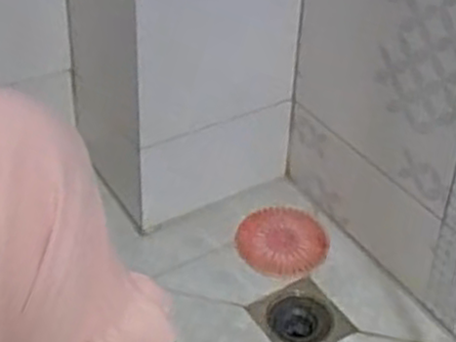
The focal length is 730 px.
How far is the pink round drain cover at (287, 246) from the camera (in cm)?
105.3
